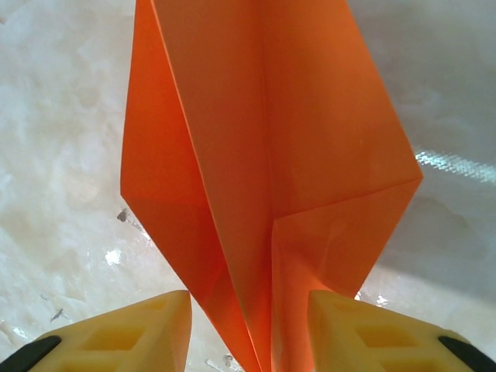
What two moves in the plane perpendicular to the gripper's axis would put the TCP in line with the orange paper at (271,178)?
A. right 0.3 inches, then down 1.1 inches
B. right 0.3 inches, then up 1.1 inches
B
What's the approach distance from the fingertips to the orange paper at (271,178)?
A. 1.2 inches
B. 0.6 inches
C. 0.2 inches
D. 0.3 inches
A
